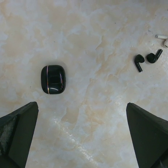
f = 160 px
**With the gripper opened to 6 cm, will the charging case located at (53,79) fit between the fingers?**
Yes

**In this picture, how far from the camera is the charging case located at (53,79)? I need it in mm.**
That's 279 mm.

